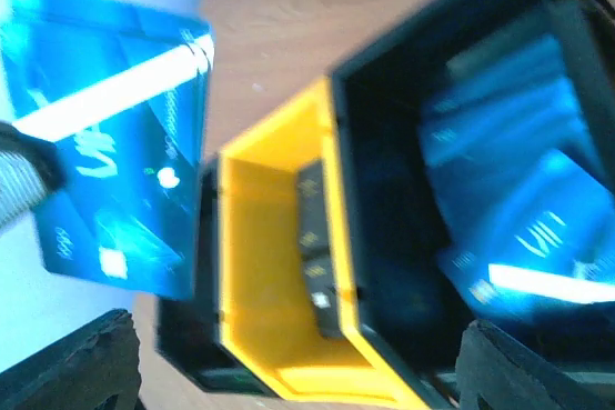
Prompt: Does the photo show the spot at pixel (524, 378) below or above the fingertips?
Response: The spot at pixel (524, 378) appears below the fingertips in the photo.

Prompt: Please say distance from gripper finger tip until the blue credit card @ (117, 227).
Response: Distance is 72 mm.

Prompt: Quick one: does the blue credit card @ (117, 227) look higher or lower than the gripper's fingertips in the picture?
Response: The blue credit card @ (117, 227) is higher in the picture.

